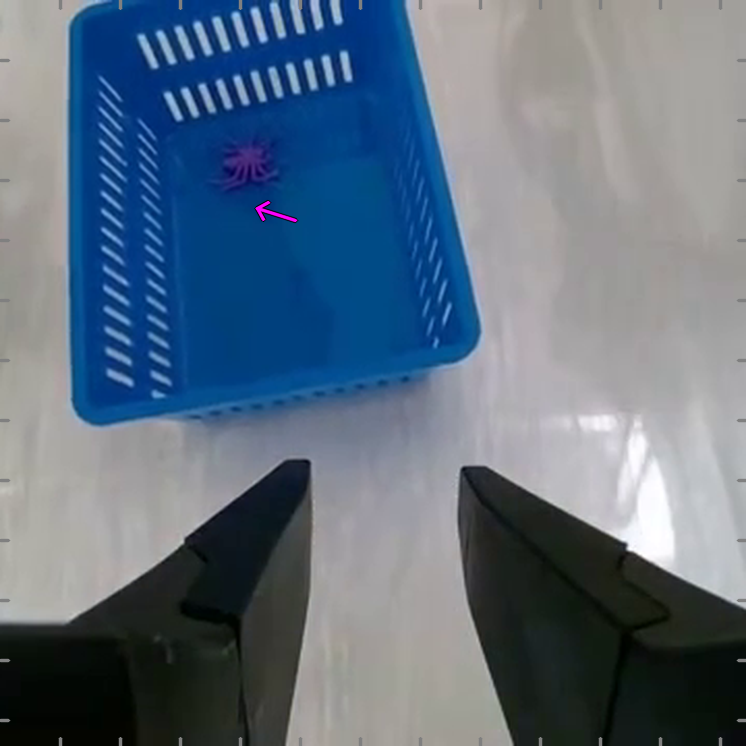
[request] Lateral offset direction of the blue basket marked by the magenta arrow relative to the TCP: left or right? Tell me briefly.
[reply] Left!
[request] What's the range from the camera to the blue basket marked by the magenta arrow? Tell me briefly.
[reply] About 10.3 inches.
